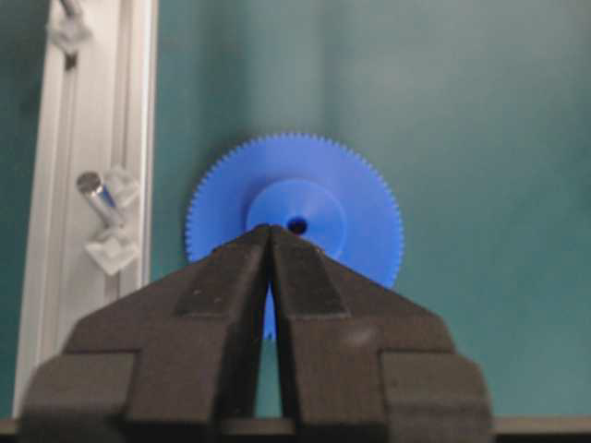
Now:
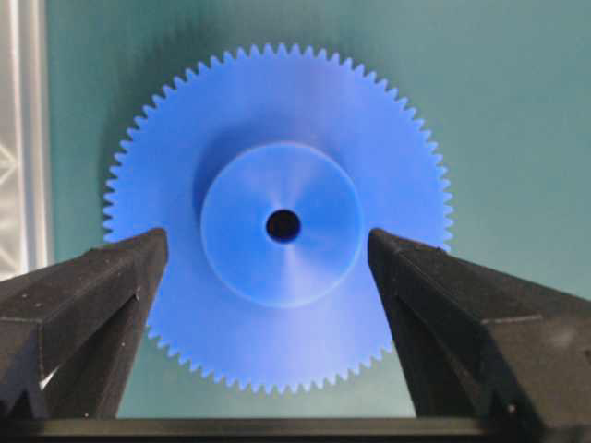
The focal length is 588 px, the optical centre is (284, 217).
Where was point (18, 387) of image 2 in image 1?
on the gripper
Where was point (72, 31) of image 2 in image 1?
[172, 130]
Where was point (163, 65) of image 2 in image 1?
[225, 149]
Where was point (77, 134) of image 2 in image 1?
[170, 183]
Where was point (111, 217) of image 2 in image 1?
[188, 228]
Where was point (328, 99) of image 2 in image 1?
[323, 162]
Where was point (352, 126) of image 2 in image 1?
[338, 177]
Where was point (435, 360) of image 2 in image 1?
on the gripper
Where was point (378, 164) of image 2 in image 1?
[354, 198]
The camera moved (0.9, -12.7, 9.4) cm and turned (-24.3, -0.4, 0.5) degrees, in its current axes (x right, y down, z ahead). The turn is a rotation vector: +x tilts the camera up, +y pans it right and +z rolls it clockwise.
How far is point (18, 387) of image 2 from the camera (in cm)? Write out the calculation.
In image 1: it moves with the camera, so can't triangulate
Depth by eye ~ 8.7 cm
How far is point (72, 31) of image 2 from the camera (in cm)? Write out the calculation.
In image 1: (172, 130)
Lens distortion: small
Without the rotation = (172, 130) rotated by (24.3, 0.4, -0.5) degrees = (155, -159)
Disparity in y = -159 - 31 = -190 px
Pixels from centre = -159 - 217 = -376 px
Depth = (focal length * move down - pixels from centre * move ahead) / disparity = (588 * (-12.7) - (-376) * 9.4) / (-190) = (-7467.6 - (-3534.4)) / (-190) = -3933.2 / (-190) = 20.7 cm
